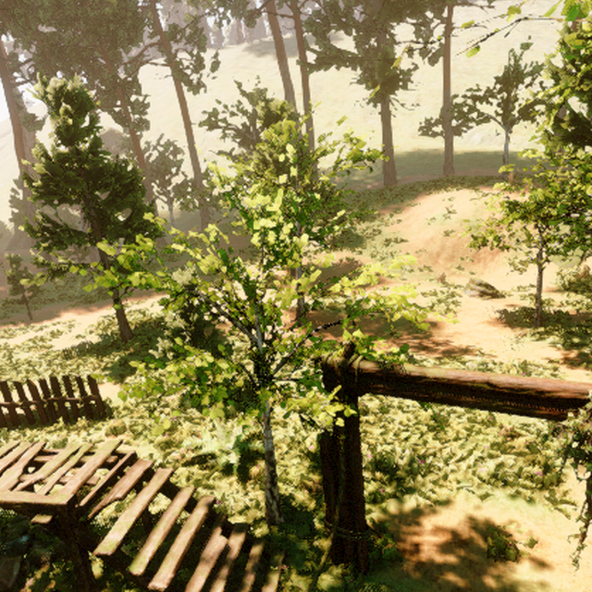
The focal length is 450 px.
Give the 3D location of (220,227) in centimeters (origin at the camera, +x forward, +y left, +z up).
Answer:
(3693, 614, 531)

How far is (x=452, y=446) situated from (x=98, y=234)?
13063 millimetres

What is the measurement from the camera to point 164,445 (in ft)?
31.2

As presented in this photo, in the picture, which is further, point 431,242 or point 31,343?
point 431,242

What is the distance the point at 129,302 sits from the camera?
24.1m

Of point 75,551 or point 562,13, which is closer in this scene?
point 75,551

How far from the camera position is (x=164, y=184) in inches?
1529

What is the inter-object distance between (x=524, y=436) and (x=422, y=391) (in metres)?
5.87

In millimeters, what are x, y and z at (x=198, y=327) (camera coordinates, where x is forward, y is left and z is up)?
(11636, 2527, -878)

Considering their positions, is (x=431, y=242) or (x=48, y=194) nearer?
(x=48, y=194)

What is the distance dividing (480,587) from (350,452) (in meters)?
2.70

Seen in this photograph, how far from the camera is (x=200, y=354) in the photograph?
5288 mm

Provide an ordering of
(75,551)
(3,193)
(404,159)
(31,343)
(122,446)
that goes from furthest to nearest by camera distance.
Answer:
(3,193) > (404,159) > (31,343) > (122,446) > (75,551)

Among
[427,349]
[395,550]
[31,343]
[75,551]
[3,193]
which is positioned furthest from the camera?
[3,193]

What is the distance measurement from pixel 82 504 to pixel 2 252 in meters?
42.8

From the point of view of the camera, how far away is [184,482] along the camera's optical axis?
8.18m

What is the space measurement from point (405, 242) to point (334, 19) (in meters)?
18.4

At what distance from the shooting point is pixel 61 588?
6.06 m

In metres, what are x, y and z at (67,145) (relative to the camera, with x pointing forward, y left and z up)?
(14.84, 7.36, 4.75)

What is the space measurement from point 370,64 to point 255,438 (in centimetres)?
3517

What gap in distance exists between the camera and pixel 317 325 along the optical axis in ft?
59.5

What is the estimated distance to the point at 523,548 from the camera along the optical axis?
6.65m

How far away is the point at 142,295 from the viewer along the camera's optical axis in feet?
82.9
